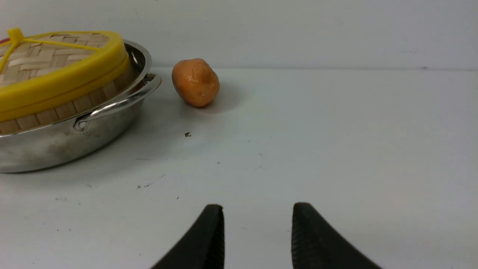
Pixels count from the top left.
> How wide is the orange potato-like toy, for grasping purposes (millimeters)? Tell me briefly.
Just about 56 millimeters.
